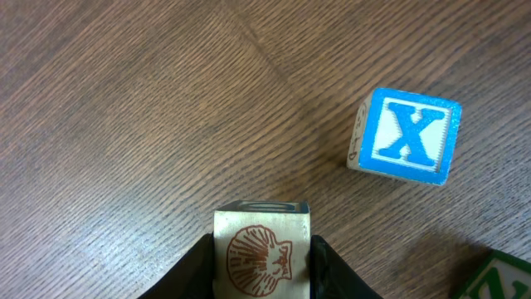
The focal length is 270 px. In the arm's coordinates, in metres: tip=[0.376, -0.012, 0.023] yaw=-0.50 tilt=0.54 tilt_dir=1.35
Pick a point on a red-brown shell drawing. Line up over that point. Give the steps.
Red-brown shell drawing: pixel (259, 256)
Going straight down, the gripper lands at: (262, 247)
Error right in the image ≈ 0.000 m
Error up in the image ≈ 0.001 m
Image right, in the arm's axes = (cos(yaw), sin(yaw)) = (cos(-0.50), sin(-0.50)) = (0.878, -0.479)
Image up, in the arm's axes = (-sin(yaw), cos(yaw)) = (0.479, 0.878)
Move = error right × image right + error up × image up = 0.000 × (0.878, -0.479) + 0.001 × (0.479, 0.878) = (0.000, 0.001) m
Target = tip + move = (0.376, -0.012) + (0.000, 0.001) = (0.376, -0.011) m
Length of the move = √(0.000² + 0.001²) = 0.001 m
Lined up already (within 0.02 m)? 0.001 < 0.02, so yes
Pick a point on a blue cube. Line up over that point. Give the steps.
Blue cube: pixel (406, 125)
Going straight down, the gripper lands at: (262, 247)
Error right in the image ≈ 0.049 m
Error up in the image ≈ 0.043 m
Image right, in the arm's axes = (cos(yaw), sin(yaw)) = (cos(-0.50), sin(-0.50)) = (0.878, -0.479)
Image up, in the arm's axes = (-sin(yaw), cos(yaw)) = (0.479, 0.878)
Move = error right × image right + error up × image up = 0.049 × (0.878, -0.479) + 0.043 × (0.479, 0.878) = (0.064, 0.014) m
Target = tip + move = (0.376, -0.012) + (0.064, 0.014) = (0.440, 0.002) m
Length of the move = √(0.064² + 0.014²) = 0.066 m
Lined up already (within 0.02 m)? 0.066 ≥ 0.02, so no
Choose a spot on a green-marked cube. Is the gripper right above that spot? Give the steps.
Green-marked cube: pixel (500, 281)
Going straight down, the gripper lands at: (262, 247)
Error right in the image ≈ 0.086 m
Error up in the image ≈ -0.013 m
Image right, in the arm's axes = (cos(yaw), sin(yaw)) = (cos(-0.50), sin(-0.50)) = (0.878, -0.479)
Image up, in the arm's axes = (-sin(yaw), cos(yaw)) = (0.479, 0.878)
Move = error right × image right + error up × image up = 0.086 × (0.878, -0.479) + (-0.013) × (0.479, 0.878) = (0.069, -0.053) m
Target = tip + move = (0.376, -0.012) + (0.069, -0.053) = (0.445, -0.065) m
Length of the move = √(0.069² + (-0.053)²) = 0.087 m
Lined up (within 0.02 m)? 0.087 ≥ 0.02, so no
